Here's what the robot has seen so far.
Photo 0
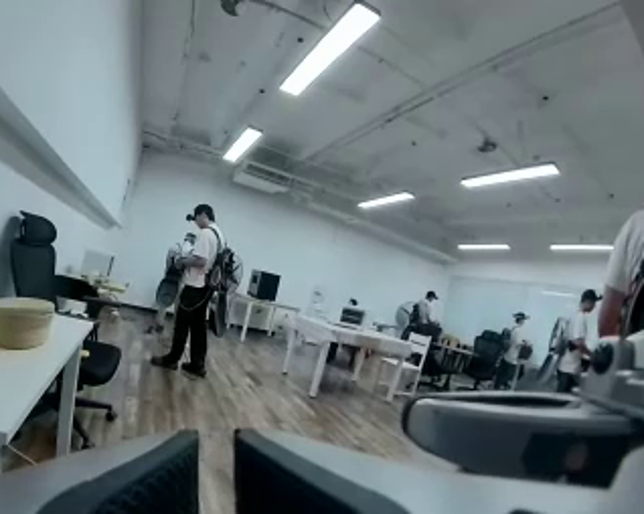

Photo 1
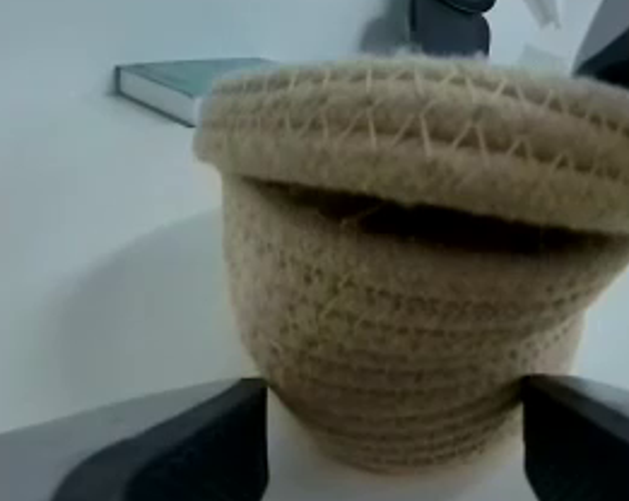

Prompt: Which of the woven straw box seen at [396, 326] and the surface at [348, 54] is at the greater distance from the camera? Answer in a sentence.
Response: For the woven straw box seen at [396, 326] versus the surface at [348, 54], the deeper object is the surface at [348, 54].

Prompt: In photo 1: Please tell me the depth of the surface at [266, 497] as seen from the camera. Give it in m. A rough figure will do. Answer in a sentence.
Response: The surface at [266, 497] is at a depth of 0.1m.

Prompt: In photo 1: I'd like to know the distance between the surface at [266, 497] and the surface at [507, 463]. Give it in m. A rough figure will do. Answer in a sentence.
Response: From the surface at [266, 497] to the surface at [507, 463] it is 0.1m.

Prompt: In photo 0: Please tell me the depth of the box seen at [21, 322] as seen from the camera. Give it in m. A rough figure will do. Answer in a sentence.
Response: The camera sees the box seen at [21, 322] at a depth of 0.5m.

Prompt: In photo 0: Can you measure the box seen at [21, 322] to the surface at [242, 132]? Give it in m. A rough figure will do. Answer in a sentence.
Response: The straight-line distance between the box seen at [21, 322] and the surface at [242, 132] is 3.8m.

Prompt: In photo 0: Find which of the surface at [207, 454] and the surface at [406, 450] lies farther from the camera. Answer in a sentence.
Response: Of the surface at [207, 454] and the surface at [406, 450], the camera is farther from the surface at [406, 450].

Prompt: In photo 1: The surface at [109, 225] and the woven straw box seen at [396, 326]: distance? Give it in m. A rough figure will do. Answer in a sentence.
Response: The Euclidean distance from the surface at [109, 225] to the woven straw box seen at [396, 326] measures 0.2m.

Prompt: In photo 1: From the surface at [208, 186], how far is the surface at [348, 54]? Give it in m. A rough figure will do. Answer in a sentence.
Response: From the surface at [208, 186] to the surface at [348, 54] it is 0.7m.

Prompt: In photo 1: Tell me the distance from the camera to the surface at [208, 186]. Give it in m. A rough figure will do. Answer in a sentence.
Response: In camera coordinates, the surface at [208, 186] has a depth of 0.3m.

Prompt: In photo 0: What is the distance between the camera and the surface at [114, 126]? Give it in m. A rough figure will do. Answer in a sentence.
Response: The depth at the surface at [114, 126] is 2.3m.

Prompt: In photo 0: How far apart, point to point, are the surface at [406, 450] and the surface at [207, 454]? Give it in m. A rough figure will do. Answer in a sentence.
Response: The straight-line distance between the surface at [406, 450] and the surface at [207, 454] is 1.7m.

